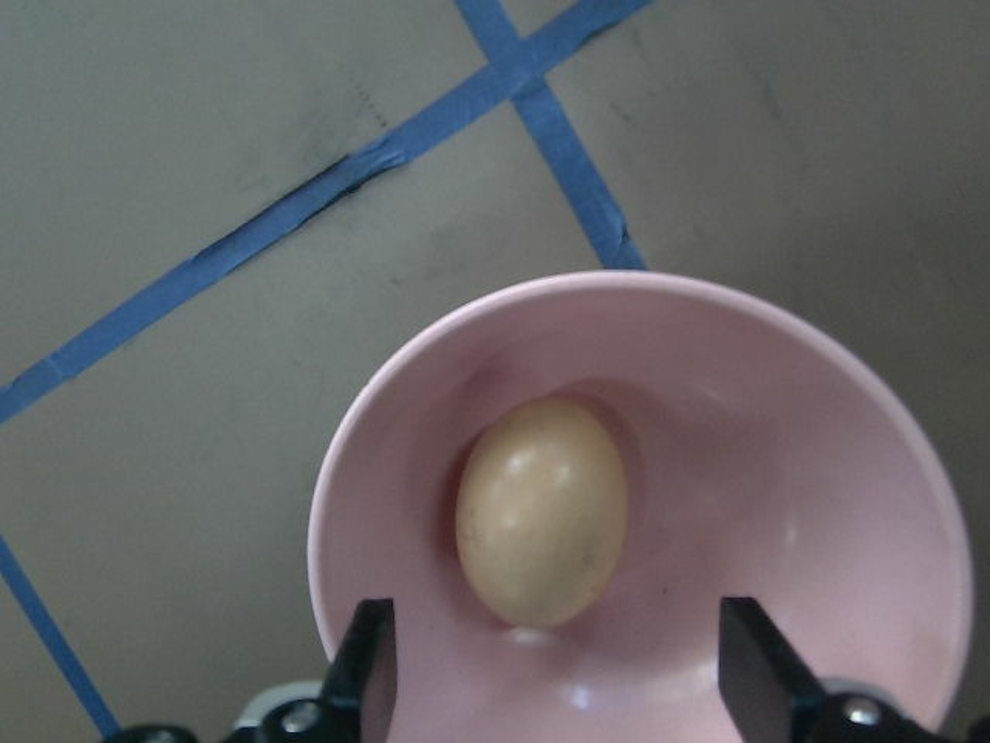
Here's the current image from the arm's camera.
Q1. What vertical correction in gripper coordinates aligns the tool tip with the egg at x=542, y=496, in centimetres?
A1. up by 2.7 cm

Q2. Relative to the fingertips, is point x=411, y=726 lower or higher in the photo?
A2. lower

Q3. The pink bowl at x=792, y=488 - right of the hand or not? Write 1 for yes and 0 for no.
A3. 1

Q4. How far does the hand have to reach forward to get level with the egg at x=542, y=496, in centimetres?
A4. 1.3 cm

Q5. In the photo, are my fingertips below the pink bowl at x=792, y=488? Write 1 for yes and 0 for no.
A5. 1

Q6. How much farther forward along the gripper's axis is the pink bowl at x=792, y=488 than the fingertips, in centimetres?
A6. 1.4 cm

